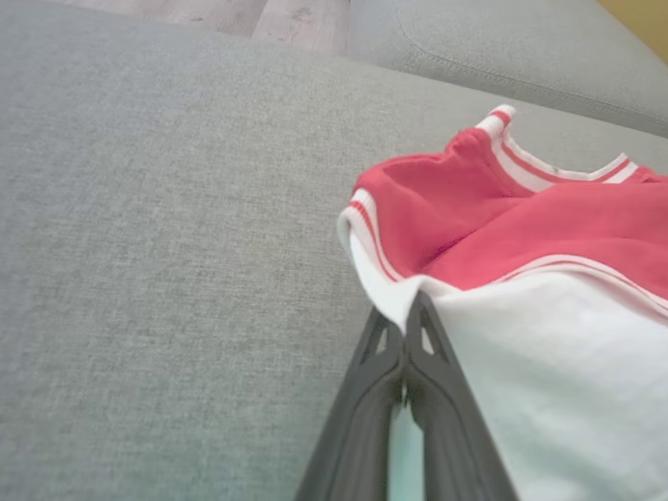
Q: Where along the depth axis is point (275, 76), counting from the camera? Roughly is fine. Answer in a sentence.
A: The depth of point (275, 76) is 27cm.
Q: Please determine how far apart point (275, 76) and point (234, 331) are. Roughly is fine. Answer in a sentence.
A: The segment joining point (275, 76) and point (234, 331) has a length of 19cm.
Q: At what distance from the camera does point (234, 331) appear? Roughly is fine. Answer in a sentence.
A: From the lens, point (234, 331) is about 14cm away.
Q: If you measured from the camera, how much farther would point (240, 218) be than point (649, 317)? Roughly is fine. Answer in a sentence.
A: Compared with point (649, 317), point (240, 218) is farther from the lens by 6cm.
